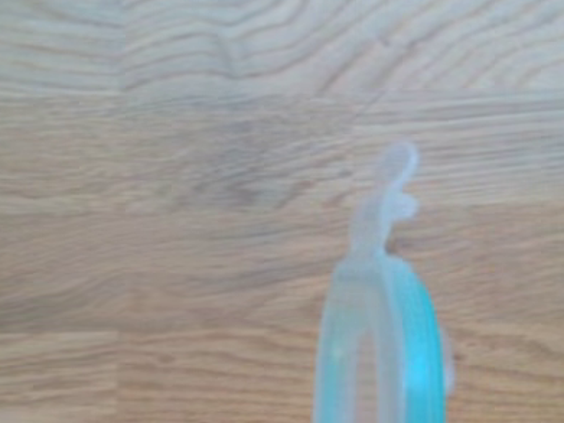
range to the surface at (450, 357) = 36.6 cm
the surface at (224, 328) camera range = 36.0 cm
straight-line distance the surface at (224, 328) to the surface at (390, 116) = 11.7 cm
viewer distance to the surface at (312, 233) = 37.1 cm
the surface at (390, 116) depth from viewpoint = 38.4 cm
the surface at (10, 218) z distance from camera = 36.1 cm
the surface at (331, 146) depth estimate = 37.9 cm
